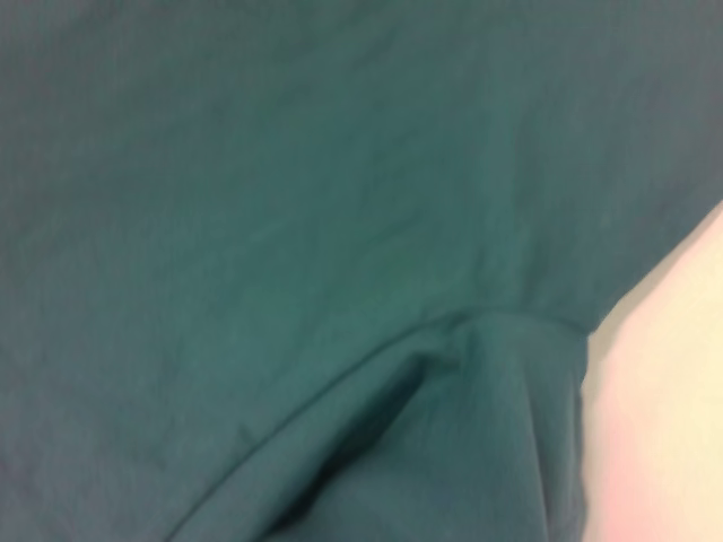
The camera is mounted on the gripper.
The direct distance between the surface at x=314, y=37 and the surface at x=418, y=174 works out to 7.9 centimeters.
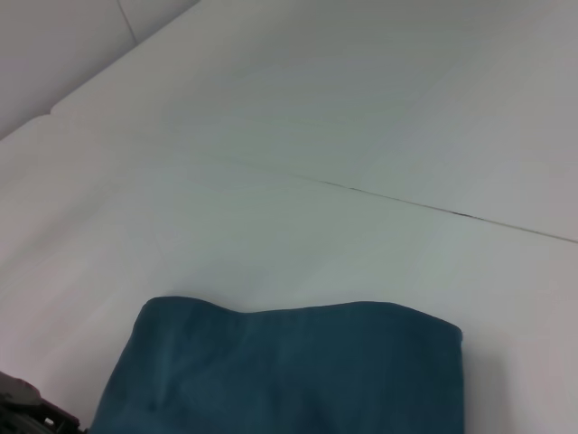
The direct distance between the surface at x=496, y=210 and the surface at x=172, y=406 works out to 31.6 centimeters.
